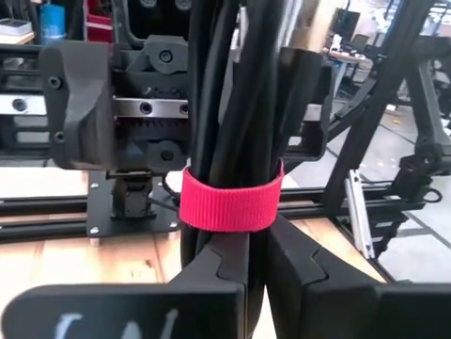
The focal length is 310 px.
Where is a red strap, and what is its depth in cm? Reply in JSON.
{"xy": [232, 199], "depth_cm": 8.6}
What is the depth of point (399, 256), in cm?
189.2
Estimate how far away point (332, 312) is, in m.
0.05
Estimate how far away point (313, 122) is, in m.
0.17
